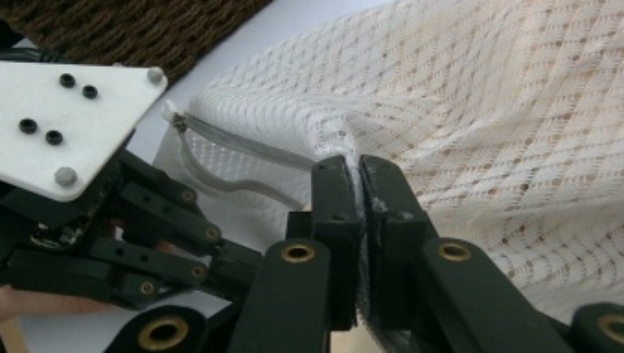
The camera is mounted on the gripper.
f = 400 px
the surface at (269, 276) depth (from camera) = 7 cm
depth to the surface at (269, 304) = 6 cm
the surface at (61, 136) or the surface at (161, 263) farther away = The surface at (161, 263)
